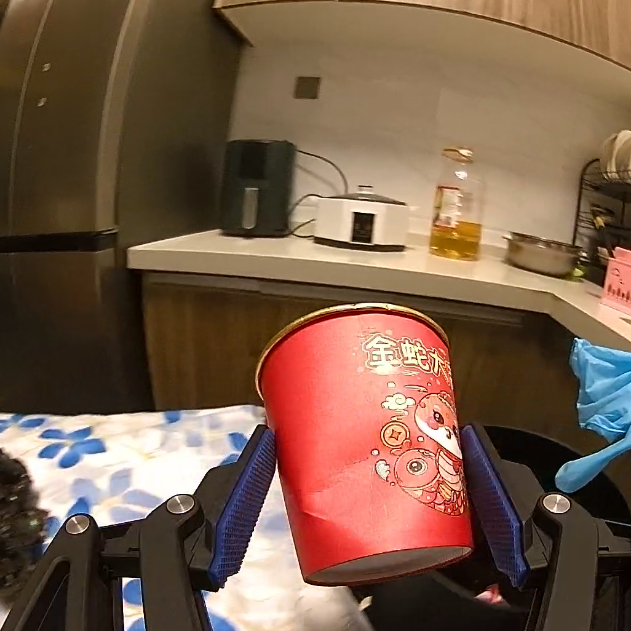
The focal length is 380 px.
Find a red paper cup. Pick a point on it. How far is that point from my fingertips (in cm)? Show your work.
Where the fingertips would meet: pixel (368, 437), depth ~ 13.1 cm
Red paper cup: pixel (353, 384), depth ~ 11.1 cm
Ahead = object depth - fingertip depth = 11.1 - 13.1 = -2.0 cm
Right of the fingertips ~ -0.4 cm
Down from the fingertips ~ -2.1 cm
Distance = sqrt(ahead**2 + right**2 + down**2) = sqrt((-2.0)**2 + (-0.4)**2 + (-2.1)**2) = 2.9 cm
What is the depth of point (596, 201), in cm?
115.0
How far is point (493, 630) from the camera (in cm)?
17.6
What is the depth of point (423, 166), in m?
1.179
